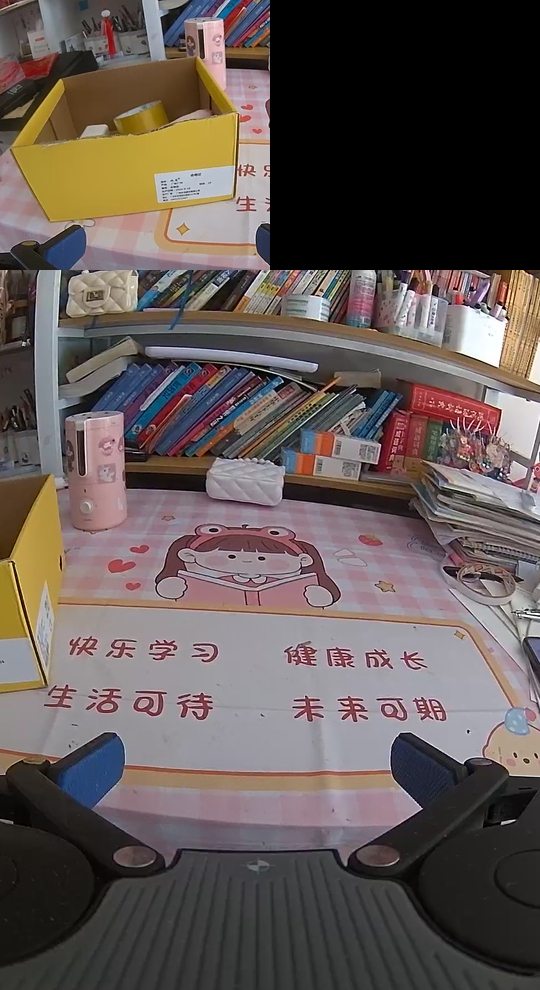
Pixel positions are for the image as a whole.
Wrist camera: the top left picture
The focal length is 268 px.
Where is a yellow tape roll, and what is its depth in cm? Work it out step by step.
Location: (140, 120)
Edges: (116, 128), (165, 111)
Apparent size = √((165 − 116)² + (128 − 111)²) = 52 px
Physical size ≈ 7.7 cm
Distance = focal length × physical size / apparent size = 268 × 7.7 / 52 = 39.7 cm
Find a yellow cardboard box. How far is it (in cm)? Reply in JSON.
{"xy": [128, 172], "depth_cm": 27.6}
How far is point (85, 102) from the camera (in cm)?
43.8
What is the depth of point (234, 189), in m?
0.31
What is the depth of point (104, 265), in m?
0.30
